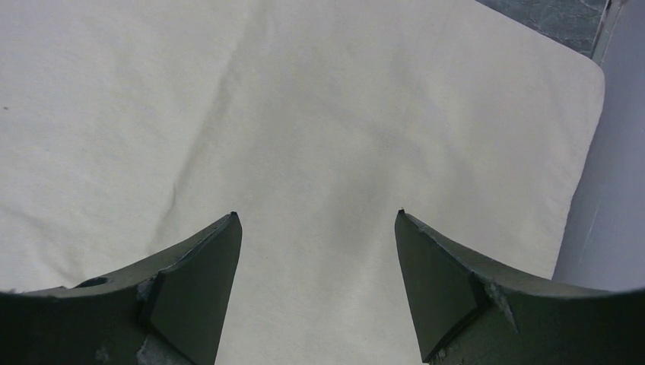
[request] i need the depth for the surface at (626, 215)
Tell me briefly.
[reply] 26 centimeters from the camera.
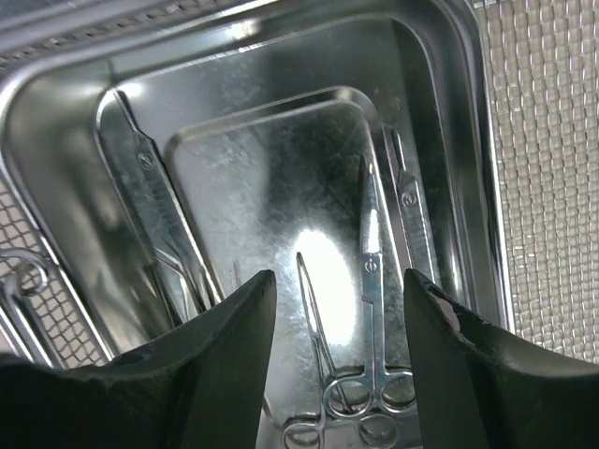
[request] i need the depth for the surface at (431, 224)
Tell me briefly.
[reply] 18 centimeters from the camera.
